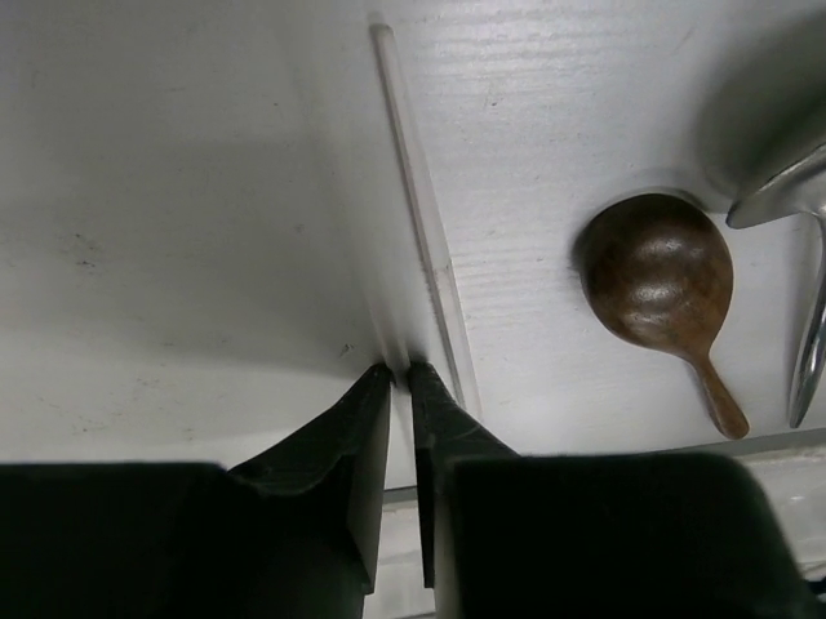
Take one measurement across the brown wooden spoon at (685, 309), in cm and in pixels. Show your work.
Actual size: about 2.9 cm
Endpoints: (646, 349), (732, 263)
Apparent size = sqrt((732 - 646)^2 + (349 - 263)^2) = 122 px
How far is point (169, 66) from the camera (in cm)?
7.2
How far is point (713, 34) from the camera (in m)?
0.078
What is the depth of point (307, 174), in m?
0.089
